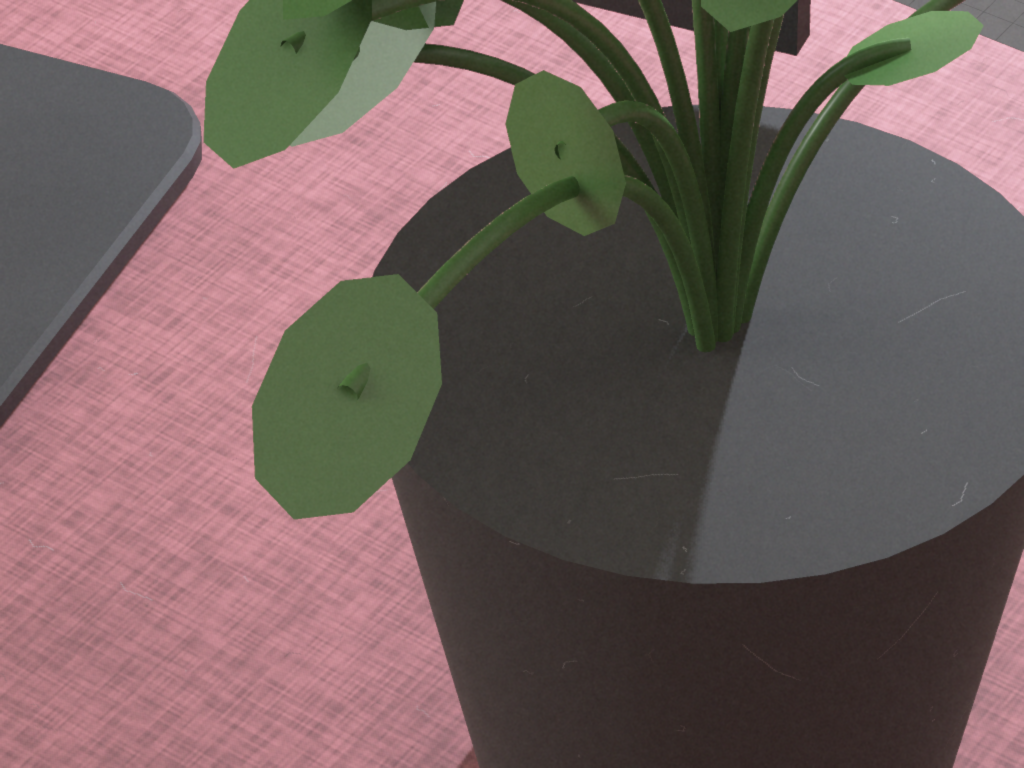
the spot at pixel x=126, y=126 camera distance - 1092 millimeters.
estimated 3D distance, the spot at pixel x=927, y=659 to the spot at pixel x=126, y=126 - 347 millimeters.
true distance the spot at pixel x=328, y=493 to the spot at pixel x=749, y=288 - 195 millimeters.
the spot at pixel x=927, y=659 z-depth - 830 millimeters.
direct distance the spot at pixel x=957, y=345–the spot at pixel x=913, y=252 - 30 millimeters.
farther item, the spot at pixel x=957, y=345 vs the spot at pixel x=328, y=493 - The spot at pixel x=957, y=345.
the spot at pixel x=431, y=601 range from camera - 864 millimeters.
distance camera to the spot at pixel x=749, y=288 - 835 millimeters.
